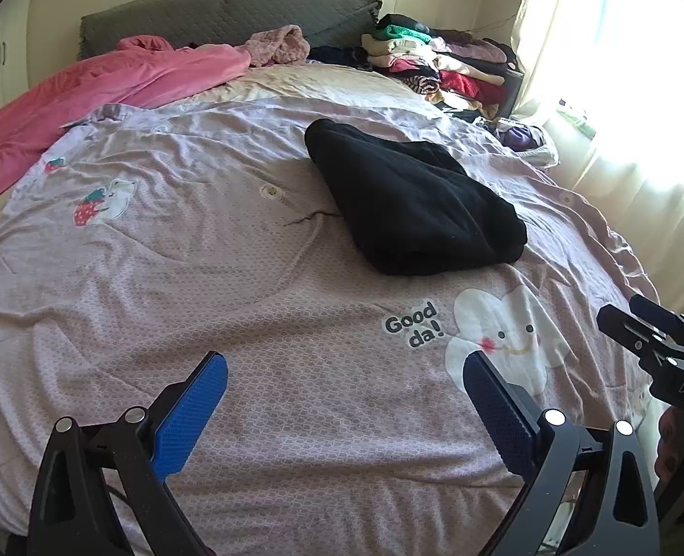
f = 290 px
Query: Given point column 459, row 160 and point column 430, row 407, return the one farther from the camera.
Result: point column 459, row 160
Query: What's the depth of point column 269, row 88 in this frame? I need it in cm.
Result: ~76.4 cm
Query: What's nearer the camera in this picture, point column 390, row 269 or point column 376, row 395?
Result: point column 376, row 395
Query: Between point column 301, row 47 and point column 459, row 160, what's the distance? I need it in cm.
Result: ~142.6 cm
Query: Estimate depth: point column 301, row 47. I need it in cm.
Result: ~125.2 cm
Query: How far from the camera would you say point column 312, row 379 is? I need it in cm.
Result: ~17.4 cm
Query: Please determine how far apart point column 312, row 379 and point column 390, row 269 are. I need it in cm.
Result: ~11.5 cm
